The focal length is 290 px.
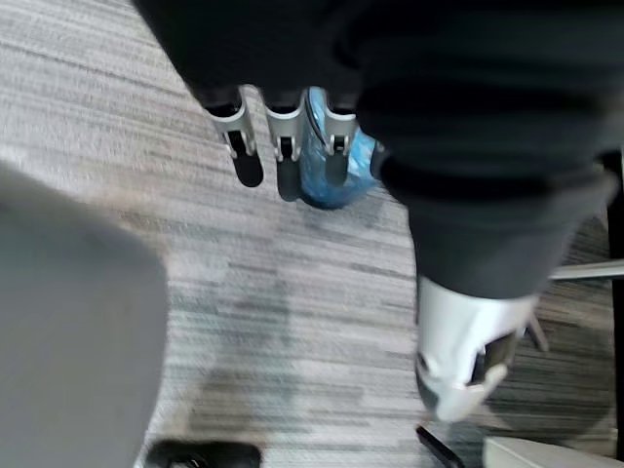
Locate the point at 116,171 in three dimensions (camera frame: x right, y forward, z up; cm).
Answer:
(-35.2, 50.8, 12.2)

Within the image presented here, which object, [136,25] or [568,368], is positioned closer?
[136,25]

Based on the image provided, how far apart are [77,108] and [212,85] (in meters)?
0.609

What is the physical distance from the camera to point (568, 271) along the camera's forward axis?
542mm

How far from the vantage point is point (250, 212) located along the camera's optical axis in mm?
567

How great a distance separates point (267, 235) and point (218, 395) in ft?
0.951

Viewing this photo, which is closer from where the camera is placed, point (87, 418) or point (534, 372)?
point (87, 418)

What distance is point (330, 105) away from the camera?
0.126m

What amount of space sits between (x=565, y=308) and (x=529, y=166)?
96.5 centimetres

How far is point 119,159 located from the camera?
0.513 m

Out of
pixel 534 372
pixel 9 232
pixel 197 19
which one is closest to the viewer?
pixel 197 19

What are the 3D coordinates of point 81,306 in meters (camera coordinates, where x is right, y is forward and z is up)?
(-0.128, 0.158, -0.035)

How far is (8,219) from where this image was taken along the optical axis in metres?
0.131

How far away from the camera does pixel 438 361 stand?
7.0cm

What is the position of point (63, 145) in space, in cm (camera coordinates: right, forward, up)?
(-43.0, 49.1, 16.1)

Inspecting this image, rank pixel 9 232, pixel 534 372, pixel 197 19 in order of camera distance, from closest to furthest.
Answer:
1. pixel 197 19
2. pixel 9 232
3. pixel 534 372

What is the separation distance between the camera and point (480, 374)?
68 mm

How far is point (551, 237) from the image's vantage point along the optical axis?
49 millimetres

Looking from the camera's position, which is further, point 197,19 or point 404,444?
point 404,444

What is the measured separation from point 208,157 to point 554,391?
96.6cm

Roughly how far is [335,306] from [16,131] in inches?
24.57

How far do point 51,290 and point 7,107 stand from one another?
0.568m

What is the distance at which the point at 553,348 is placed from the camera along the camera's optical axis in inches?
29.18
